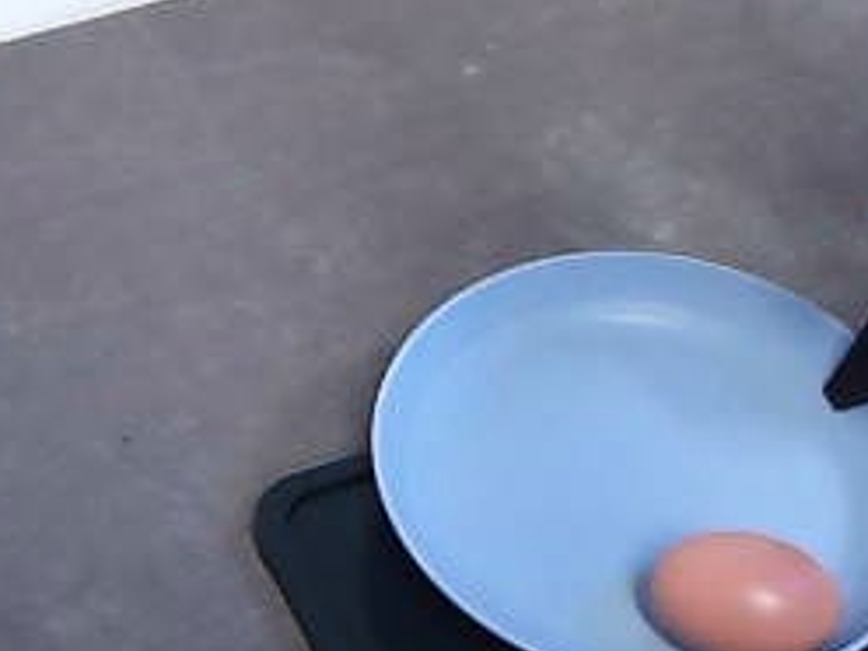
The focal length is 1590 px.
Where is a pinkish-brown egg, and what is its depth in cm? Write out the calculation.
Pixel: (736, 600)
Edges: (645, 600), (841, 600)
Apparent size = 841 - 645 = 196 px
True size ~ 6.5 cm
Depth = focal length * true size / apparent size = 1590 * 6.5 / 196 = 52.7 cm
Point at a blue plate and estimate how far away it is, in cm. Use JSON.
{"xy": [589, 411], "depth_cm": 64.9}
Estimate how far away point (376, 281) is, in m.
0.716
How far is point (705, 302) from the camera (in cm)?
66.6
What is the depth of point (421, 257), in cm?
72.7
